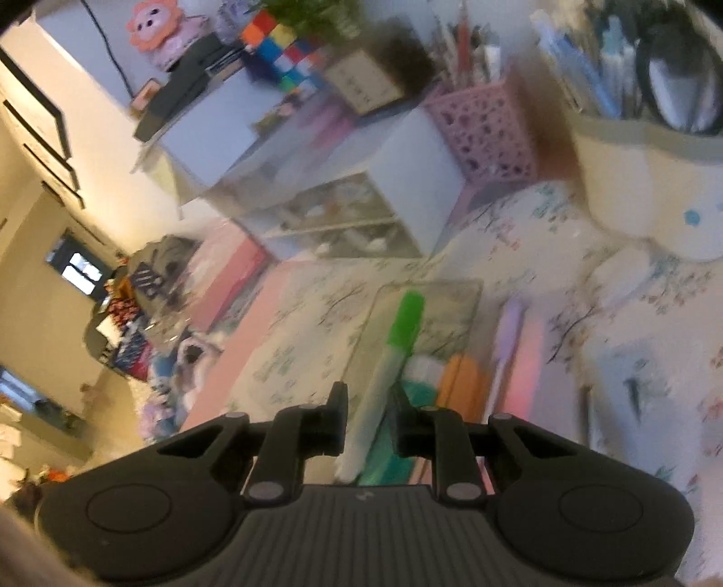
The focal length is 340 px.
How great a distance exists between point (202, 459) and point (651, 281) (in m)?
0.231

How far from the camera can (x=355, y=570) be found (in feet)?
0.124

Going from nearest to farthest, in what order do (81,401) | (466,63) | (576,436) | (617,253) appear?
(576,436) < (617,253) < (466,63) < (81,401)

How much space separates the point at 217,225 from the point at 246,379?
53.5cm

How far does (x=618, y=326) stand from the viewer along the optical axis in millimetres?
151

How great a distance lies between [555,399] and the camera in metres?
0.155

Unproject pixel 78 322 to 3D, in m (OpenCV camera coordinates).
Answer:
(-3.756, 0.111, 3.230)

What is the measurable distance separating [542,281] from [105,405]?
493.3 cm

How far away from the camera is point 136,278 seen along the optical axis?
57.7 centimetres

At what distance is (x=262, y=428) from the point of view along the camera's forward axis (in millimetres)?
84

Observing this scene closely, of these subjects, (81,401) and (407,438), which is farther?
(81,401)

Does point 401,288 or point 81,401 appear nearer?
point 401,288

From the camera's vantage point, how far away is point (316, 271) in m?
0.357

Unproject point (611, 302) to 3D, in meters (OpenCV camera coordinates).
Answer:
(0.146, -0.006, 0.160)

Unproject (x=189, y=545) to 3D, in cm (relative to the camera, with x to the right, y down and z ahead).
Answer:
(-2.8, 3.7, 3.9)

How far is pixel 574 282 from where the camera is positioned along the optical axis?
18.4 cm

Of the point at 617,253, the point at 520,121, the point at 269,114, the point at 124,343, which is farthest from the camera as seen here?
the point at 124,343

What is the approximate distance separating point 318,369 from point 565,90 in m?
0.264

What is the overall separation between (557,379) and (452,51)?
0.246 meters

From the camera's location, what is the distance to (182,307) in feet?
1.858

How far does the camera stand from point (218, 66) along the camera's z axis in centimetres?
24.4

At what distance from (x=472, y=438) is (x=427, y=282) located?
181 mm

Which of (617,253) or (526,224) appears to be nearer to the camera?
(617,253)
